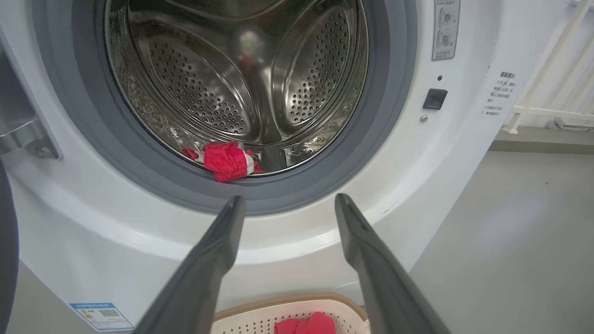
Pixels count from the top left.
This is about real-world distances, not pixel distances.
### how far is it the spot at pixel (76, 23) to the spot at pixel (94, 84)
roughly 49 mm

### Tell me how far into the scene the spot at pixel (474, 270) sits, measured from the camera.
It's about 666 mm away.

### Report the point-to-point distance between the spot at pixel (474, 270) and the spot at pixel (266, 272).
About 663 mm, straight-line.

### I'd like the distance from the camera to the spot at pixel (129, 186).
Its depth is about 257 mm.

